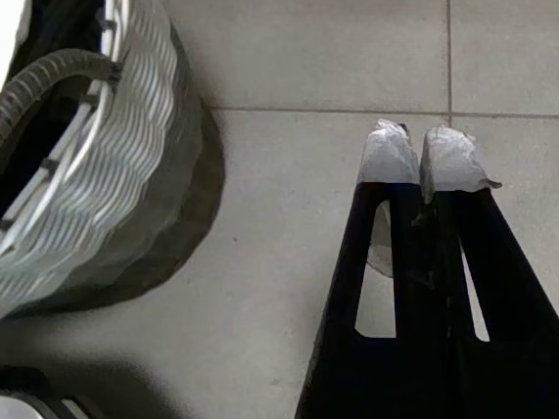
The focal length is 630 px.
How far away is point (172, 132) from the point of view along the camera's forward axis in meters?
0.481

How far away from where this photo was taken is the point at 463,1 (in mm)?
715

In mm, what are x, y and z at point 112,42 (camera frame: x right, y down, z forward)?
(-92, -93, 361)

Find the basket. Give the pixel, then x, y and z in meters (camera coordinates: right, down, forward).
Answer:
(125, 98), at (-0.091, -0.067, 0.388)

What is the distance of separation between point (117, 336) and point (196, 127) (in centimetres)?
26.5

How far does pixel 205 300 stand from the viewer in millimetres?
689

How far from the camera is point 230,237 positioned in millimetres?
697

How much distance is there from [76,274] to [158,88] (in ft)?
0.484

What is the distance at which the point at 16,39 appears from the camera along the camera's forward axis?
0.357 m

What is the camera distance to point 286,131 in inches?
28.04

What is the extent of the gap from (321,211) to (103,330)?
25.8 centimetres

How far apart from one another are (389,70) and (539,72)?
0.174 meters

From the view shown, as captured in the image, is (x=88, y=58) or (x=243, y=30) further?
(x=243, y=30)

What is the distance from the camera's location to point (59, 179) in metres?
0.348

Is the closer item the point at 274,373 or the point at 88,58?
the point at 88,58

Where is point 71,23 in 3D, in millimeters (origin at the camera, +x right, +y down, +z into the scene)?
(-119, -108, 378)

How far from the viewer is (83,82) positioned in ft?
1.188
